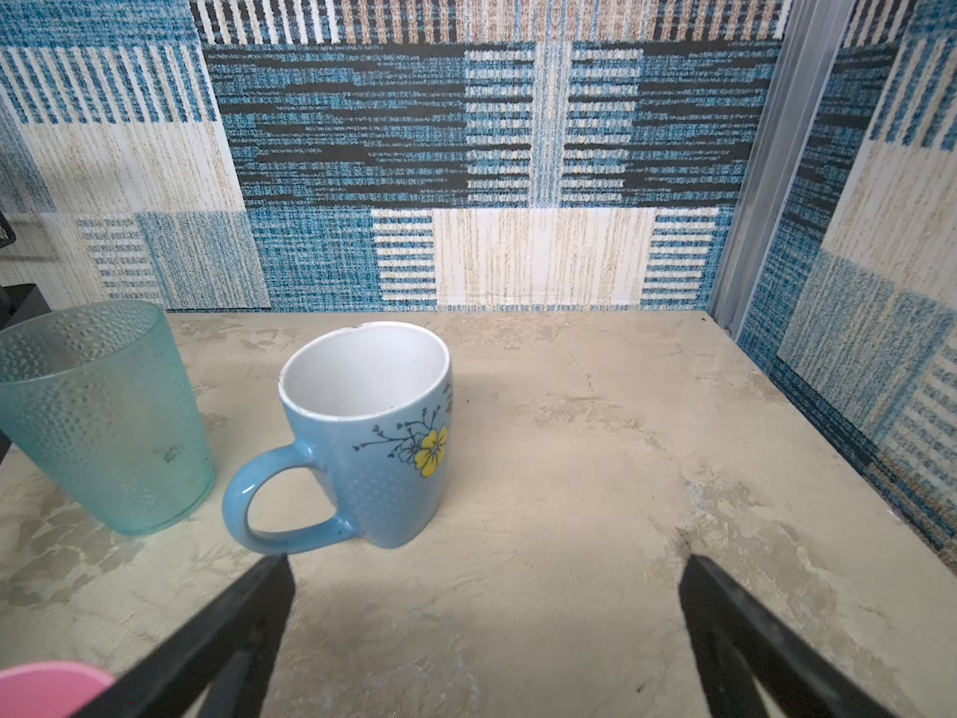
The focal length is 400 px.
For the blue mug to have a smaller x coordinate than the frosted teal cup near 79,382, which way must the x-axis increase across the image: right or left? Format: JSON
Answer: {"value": "left"}
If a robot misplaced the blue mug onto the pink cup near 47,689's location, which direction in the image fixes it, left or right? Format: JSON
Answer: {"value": "right"}
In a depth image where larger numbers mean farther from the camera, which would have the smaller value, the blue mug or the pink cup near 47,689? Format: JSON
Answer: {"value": "the pink cup"}
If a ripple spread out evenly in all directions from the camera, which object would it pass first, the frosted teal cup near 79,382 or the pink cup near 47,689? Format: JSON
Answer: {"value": "the pink cup"}
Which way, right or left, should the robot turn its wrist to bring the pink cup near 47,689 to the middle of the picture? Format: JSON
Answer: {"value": "left"}
